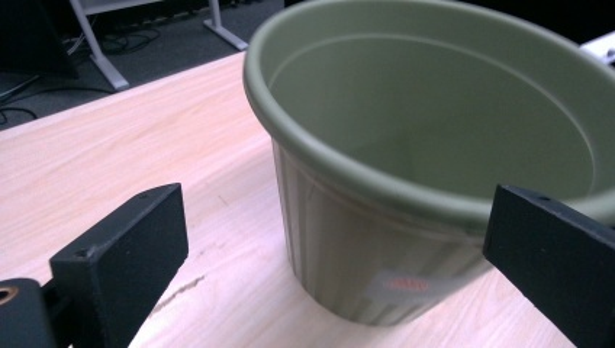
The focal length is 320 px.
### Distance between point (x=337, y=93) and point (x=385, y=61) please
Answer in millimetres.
Somewhere around 50 millimetres.

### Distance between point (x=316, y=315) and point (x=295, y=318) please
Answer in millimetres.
Somewhere around 19 millimetres.

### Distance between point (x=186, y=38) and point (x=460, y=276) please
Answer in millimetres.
Somewhere around 2269 millimetres.

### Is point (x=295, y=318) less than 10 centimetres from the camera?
no

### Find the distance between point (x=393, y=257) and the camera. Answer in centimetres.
About 15.5 centimetres.

